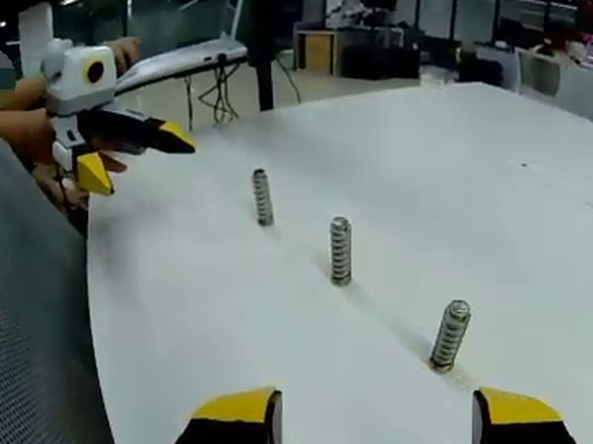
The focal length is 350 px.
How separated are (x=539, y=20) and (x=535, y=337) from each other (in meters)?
4.725

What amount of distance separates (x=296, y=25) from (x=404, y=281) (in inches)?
240.89

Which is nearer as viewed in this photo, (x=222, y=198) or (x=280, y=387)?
(x=280, y=387)

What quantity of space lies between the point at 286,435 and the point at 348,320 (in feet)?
0.321

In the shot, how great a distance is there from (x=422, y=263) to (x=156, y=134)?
11.70 inches

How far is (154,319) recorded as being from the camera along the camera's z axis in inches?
10.33

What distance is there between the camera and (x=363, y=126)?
24.39 inches

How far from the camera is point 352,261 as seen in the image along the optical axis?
0.977 ft

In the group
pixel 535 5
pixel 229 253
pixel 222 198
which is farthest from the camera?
pixel 535 5

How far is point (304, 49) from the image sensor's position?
5082 millimetres

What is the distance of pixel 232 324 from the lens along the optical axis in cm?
25.2

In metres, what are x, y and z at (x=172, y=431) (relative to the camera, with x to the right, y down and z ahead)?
(-0.084, 0.126, 0.178)

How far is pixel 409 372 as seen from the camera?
19.7 centimetres

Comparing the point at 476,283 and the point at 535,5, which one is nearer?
the point at 476,283

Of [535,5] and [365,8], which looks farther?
[365,8]

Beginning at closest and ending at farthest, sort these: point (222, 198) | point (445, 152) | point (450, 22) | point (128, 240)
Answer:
point (128, 240) < point (222, 198) < point (445, 152) < point (450, 22)

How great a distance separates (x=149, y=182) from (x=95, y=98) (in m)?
0.200

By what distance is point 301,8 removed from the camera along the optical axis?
5.281m

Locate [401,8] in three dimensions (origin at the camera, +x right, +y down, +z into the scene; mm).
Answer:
(1484, -3457, 4621)

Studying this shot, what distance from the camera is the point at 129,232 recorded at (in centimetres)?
38.1

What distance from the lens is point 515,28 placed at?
3.320m

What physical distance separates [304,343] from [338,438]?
0.075 m

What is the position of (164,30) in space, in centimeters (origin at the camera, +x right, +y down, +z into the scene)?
(-212.2, -286.7, 440.6)
